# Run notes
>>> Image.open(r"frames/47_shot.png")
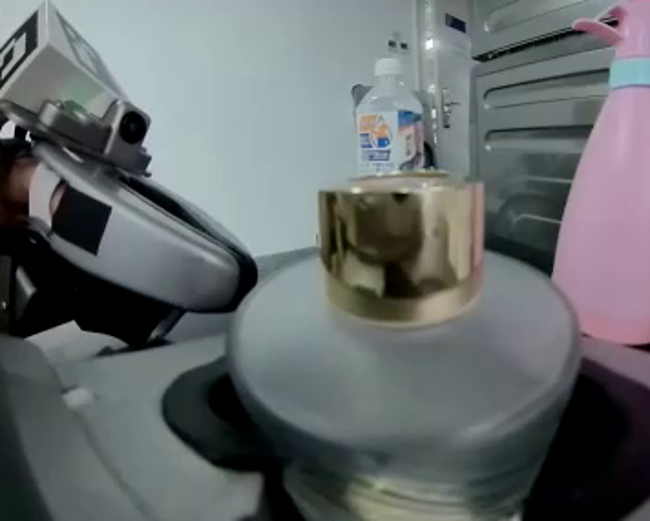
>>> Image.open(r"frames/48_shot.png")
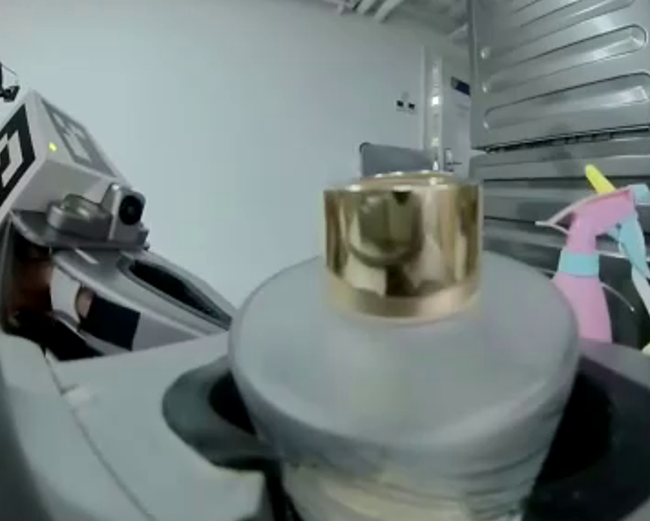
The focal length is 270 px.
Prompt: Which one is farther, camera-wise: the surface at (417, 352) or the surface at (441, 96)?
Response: the surface at (441, 96)

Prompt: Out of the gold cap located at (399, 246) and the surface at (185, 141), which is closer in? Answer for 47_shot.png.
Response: the gold cap located at (399, 246)

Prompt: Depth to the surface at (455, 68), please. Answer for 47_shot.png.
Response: 5.9 feet

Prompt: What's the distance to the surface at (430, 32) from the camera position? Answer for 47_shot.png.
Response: 5.4 feet

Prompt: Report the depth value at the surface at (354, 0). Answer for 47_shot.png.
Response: 4.8 feet

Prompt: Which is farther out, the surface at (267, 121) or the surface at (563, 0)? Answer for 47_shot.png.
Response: the surface at (267, 121)

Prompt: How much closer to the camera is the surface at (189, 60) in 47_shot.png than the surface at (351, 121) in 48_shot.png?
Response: 1.6 feet

